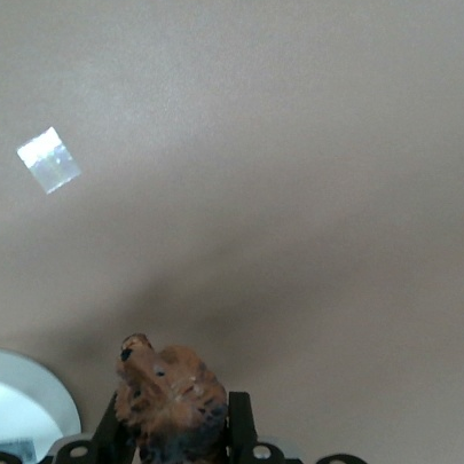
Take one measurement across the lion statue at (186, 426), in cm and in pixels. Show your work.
Actual span ≈ 3.1 cm
Endpoints: (125, 426), (226, 426)
Apparent span = 226 - 125 = 101 px
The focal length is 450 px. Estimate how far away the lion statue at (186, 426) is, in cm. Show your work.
Distance from the camera = focal length · actual span / apparent span = 450 · 3.1 / 101 = 13.8 cm
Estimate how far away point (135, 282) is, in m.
0.273
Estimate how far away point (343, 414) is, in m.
0.313
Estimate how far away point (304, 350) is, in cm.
29.8
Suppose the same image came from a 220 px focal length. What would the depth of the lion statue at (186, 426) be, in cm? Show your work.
Distance from the camera = focal length · actual span / apparent span = 220 · 3.1 / 101 = 6.8 cm
